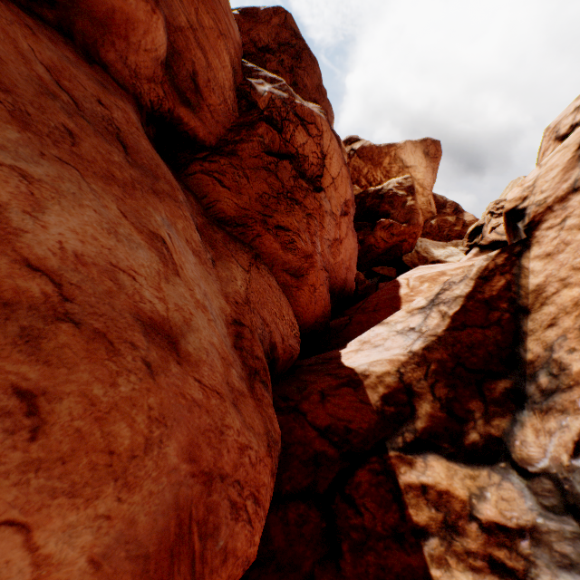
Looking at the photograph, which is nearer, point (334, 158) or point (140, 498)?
point (140, 498)

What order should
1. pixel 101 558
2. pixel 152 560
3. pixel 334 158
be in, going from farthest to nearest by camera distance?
pixel 334 158 > pixel 152 560 > pixel 101 558

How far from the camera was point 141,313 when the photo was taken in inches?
191

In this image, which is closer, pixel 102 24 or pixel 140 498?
pixel 140 498

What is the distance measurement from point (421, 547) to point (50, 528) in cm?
774

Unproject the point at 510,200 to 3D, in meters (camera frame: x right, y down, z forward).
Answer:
(8.66, -3.50, 11.38)

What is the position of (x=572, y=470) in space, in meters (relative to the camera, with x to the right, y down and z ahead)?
(6.41, 4.11, 6.59)

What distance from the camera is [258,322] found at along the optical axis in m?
8.80

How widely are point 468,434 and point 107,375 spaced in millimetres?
9150

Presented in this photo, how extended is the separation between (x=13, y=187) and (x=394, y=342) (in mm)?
10388

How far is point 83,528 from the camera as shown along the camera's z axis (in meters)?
2.99

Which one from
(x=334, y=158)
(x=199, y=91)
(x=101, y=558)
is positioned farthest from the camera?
(x=334, y=158)

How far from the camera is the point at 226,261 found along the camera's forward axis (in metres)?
9.45

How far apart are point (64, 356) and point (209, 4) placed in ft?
64.4

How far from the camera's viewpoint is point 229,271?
917 cm

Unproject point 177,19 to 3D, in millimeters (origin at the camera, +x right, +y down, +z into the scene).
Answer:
(-5167, -12389, 13281)

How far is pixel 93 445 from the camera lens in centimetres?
323

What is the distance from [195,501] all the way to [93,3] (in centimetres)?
1422

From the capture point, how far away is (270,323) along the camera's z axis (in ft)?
31.6

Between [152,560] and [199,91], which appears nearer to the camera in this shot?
[152,560]

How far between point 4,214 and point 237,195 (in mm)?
10293

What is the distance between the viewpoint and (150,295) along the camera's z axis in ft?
17.2

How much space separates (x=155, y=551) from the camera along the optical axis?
3.47 meters
